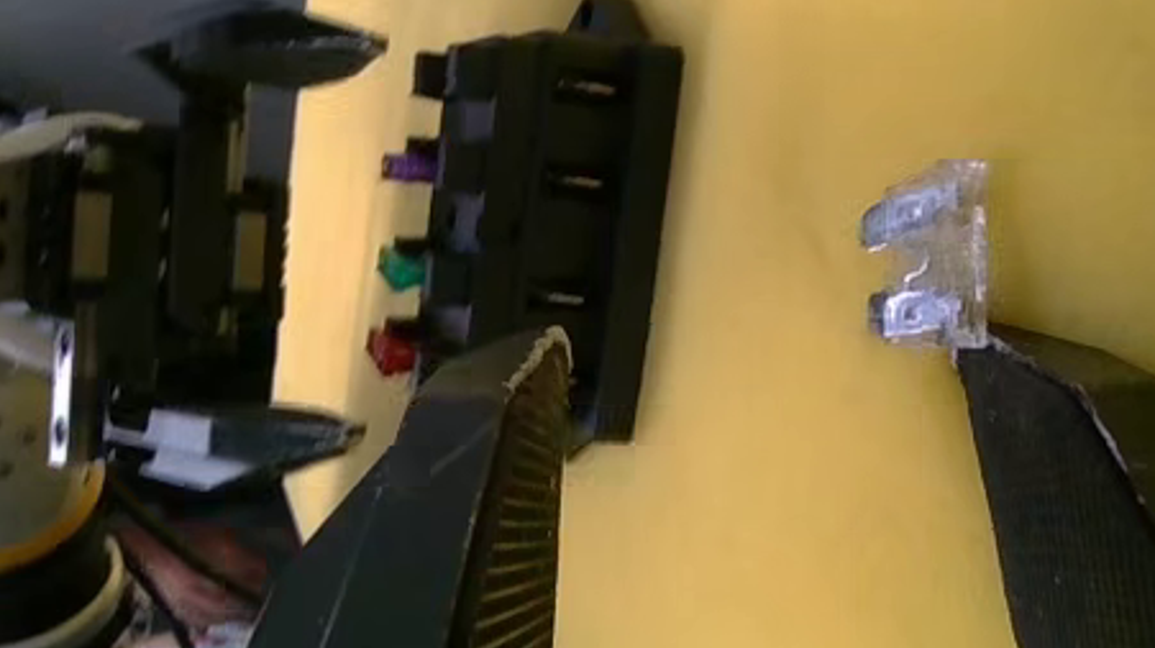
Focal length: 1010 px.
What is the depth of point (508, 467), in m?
0.075
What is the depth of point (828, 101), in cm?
12.7
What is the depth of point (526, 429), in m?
0.083
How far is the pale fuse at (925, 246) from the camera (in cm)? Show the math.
Actual size: about 1.8 cm
Edge pixels: (923, 176), (929, 347)
Size in pixels = sqrt((929 - 923)^2 + (347 - 176)^2) = 171 px
Depth = focal length * actual size / size in pixels = 1010 * 1.8 / 171 = 10.6 cm
